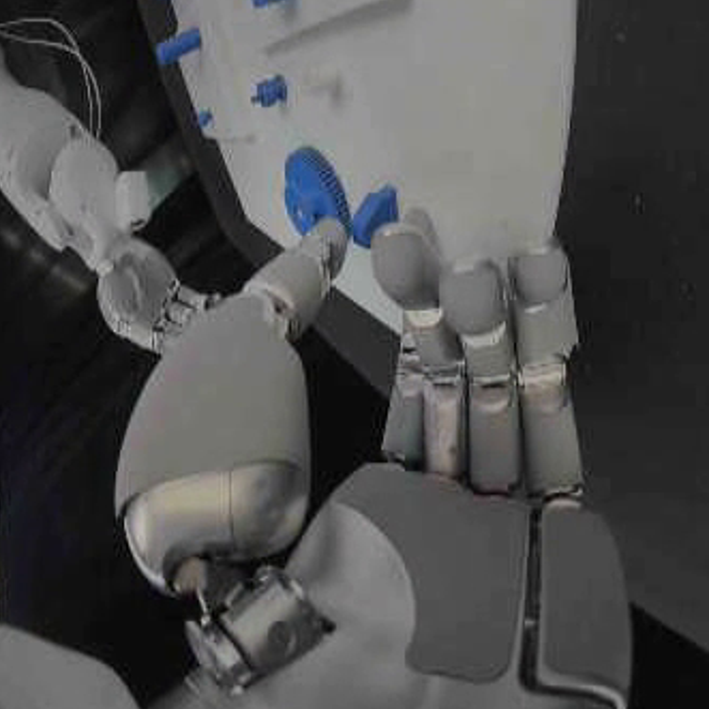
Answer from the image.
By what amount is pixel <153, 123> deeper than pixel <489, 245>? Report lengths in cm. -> 68.1 cm
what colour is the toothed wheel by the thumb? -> The toothed wheel is blue.
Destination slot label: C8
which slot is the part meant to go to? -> The part should go to slot C8.
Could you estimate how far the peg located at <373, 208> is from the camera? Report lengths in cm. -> 12.6 cm
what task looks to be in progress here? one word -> Assembly
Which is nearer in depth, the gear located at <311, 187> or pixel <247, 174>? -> The gear located at <311, 187>
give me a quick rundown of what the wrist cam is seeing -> A grey robotic hand with jointed fingers is reaching over a pale board with several blue parts on it, including a toothed gear near the thumb. Another robotic hand or arm is visible at the left. The surroundings are mostly black and dark grey.
